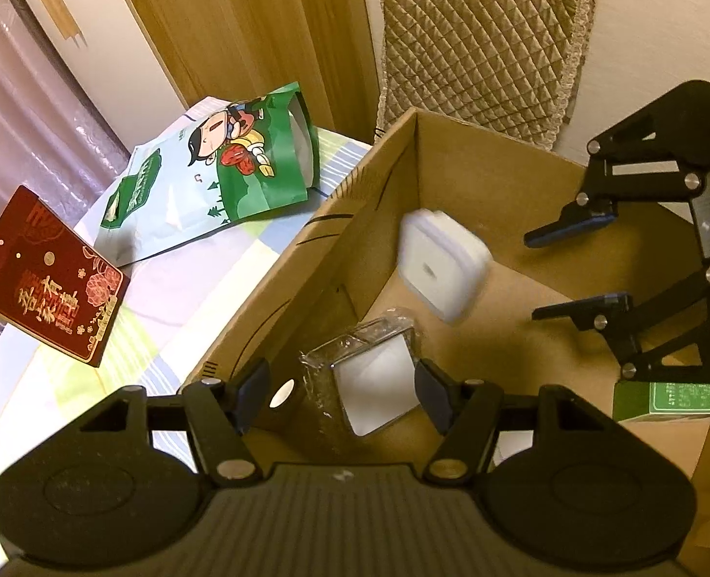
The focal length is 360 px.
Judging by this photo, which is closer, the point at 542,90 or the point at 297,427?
the point at 297,427

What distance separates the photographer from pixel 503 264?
27.9cm

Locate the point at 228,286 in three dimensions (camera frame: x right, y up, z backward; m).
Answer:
(-0.114, 0.001, -0.315)

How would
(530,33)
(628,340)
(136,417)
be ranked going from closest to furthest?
(136,417) → (628,340) → (530,33)

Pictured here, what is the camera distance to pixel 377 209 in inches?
8.46

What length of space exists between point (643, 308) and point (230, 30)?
2.095 ft

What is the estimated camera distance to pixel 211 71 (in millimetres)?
482

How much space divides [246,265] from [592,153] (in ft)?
0.937

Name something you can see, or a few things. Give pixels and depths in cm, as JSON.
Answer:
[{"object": "white insert", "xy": [373, 387], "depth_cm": 22.4}, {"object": "pale checked tablecloth", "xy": [156, 321], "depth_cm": 31.1}]

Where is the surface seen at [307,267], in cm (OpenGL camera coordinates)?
(-2.3, 1.0, -17.5)

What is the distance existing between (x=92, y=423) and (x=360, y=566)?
0.067 meters

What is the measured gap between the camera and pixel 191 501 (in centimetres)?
4.8

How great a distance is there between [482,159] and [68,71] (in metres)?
1.277

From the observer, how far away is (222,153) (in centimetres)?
30.6

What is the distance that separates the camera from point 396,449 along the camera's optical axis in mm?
233

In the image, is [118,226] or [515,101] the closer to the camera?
[118,226]

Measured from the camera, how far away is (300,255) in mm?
169

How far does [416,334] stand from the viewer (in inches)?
10.54
